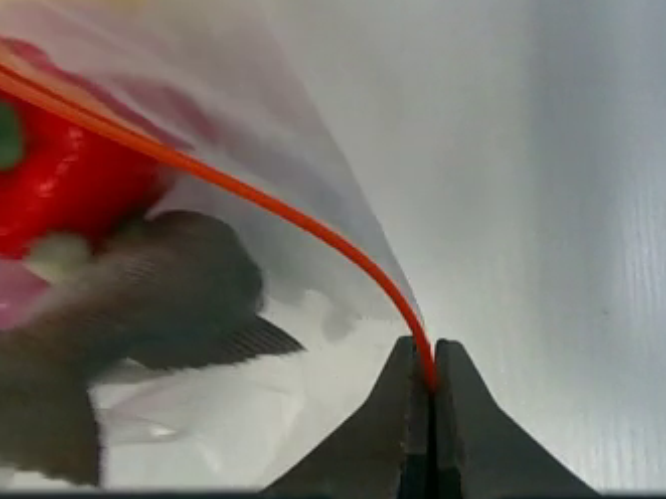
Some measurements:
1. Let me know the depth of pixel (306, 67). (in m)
0.330 m.
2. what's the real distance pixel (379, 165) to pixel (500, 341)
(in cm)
8.7 cm.
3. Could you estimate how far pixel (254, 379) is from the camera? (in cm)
33.6 cm.
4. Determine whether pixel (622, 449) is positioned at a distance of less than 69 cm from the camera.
Yes.
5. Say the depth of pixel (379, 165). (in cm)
32.5 cm.
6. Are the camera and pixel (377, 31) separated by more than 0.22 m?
Yes.
